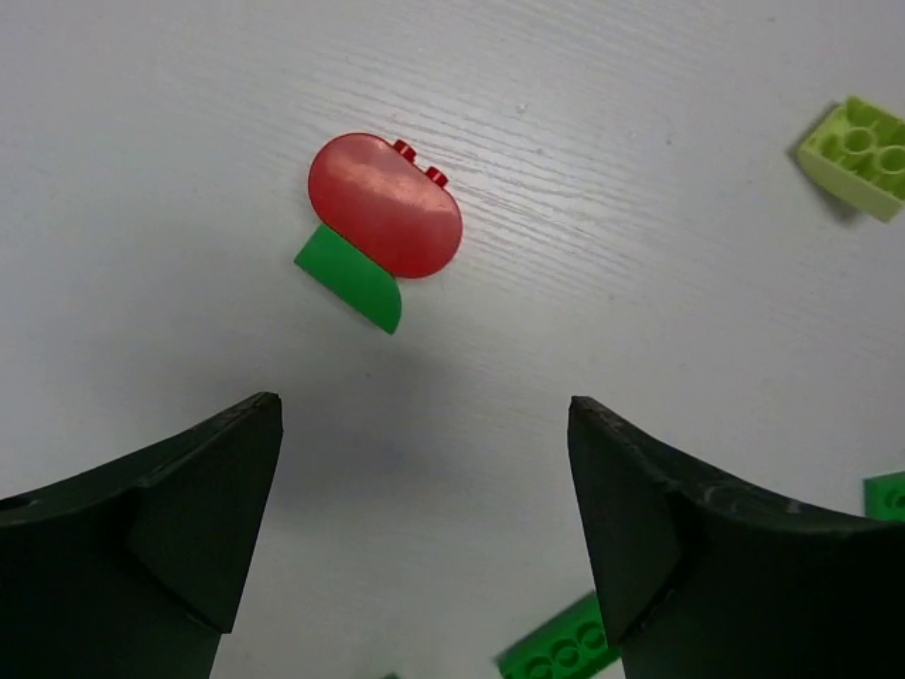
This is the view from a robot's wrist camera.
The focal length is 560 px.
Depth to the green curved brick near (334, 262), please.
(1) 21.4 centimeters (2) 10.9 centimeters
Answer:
1
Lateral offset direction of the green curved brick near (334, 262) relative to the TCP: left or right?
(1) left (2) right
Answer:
1
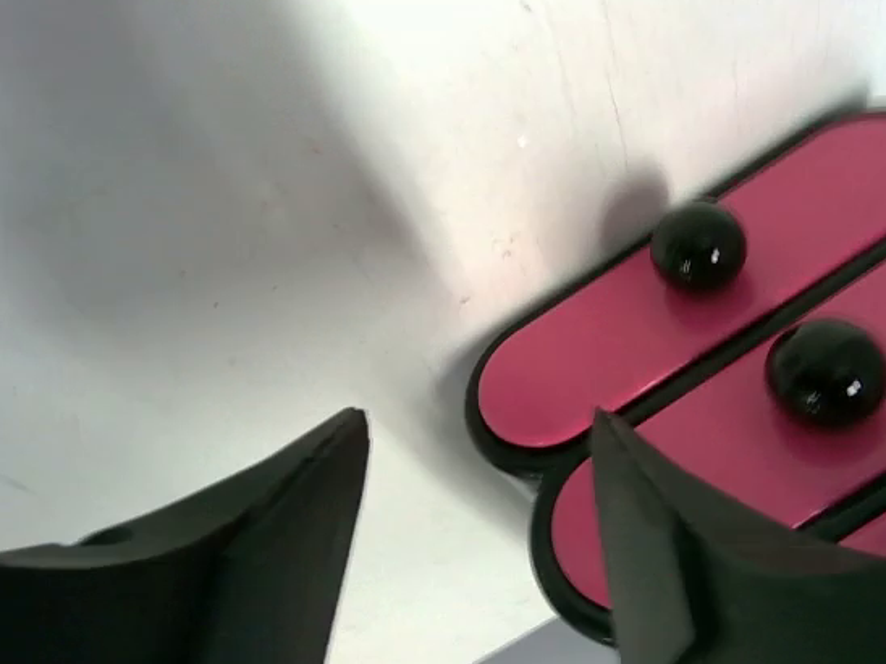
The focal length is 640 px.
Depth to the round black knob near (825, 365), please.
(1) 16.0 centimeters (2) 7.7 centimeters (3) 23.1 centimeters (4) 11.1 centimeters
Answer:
1
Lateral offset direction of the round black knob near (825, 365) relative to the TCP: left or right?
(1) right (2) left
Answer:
1
